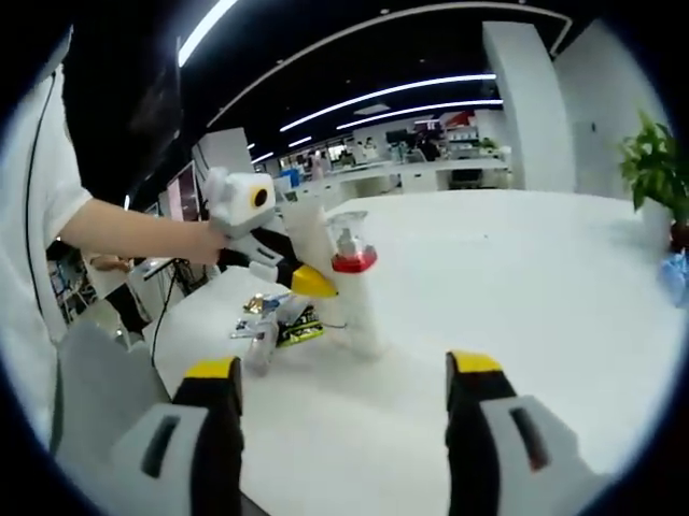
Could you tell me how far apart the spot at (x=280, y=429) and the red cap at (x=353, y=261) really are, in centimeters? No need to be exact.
19 cm
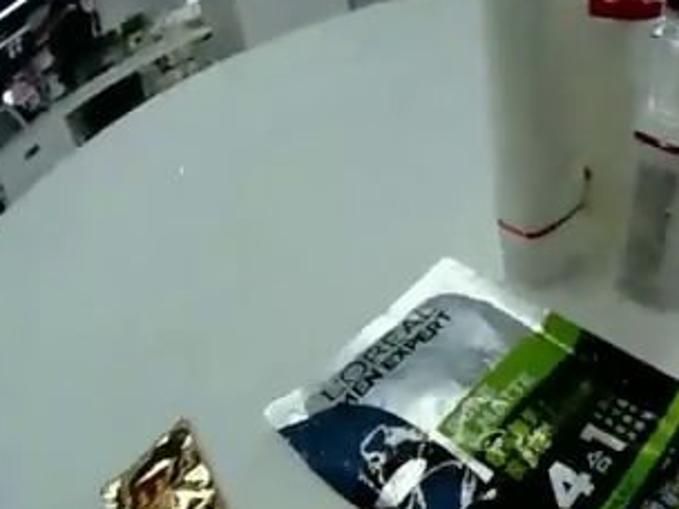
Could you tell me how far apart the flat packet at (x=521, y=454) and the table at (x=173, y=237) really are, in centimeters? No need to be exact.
31 cm
